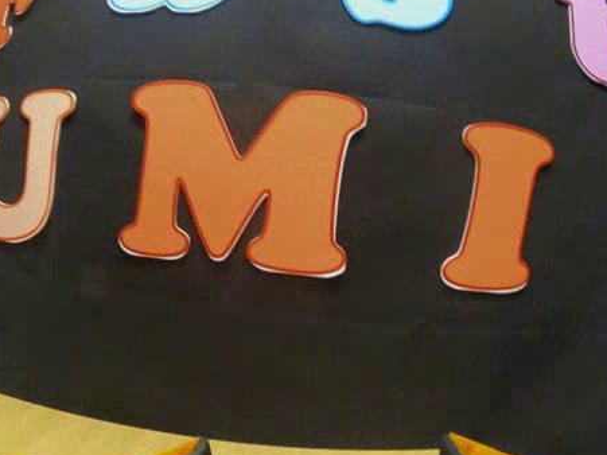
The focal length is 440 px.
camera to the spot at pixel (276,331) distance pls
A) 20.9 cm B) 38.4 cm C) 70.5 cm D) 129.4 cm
C) 70.5 cm
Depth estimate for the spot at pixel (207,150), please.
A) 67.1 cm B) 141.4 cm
A) 67.1 cm
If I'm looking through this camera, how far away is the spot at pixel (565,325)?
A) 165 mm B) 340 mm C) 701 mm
C) 701 mm
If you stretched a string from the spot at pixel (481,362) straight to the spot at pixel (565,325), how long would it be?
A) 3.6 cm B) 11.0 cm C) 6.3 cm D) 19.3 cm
D) 19.3 cm
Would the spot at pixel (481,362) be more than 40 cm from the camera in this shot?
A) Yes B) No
A) Yes
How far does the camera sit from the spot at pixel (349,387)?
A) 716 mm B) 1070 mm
A) 716 mm
